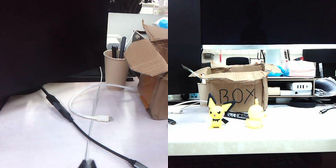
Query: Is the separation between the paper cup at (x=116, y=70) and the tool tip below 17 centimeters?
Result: No.
